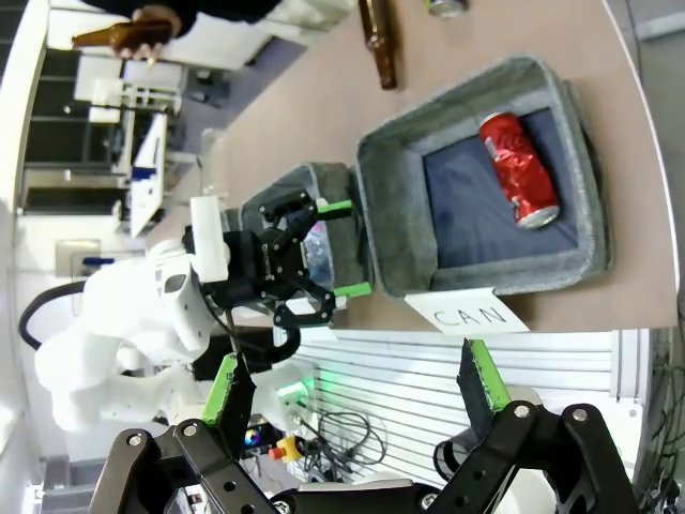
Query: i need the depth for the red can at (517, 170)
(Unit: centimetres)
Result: Looks like 38.1 cm.
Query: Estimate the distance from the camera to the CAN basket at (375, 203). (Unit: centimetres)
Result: Somewhere near 51.8 cm.
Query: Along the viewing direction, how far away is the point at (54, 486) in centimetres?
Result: Estimated at 315.6 cm.
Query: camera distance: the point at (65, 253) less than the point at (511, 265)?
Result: nope
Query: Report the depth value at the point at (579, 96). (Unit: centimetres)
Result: 35.3 cm or so.
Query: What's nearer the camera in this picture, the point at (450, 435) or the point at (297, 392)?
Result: The point at (450, 435) is nearer.
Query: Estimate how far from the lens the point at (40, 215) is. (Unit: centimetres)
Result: Estimated at 456.0 cm.
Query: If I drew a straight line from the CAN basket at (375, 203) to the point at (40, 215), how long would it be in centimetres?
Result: About 614.7 cm, straight-line.
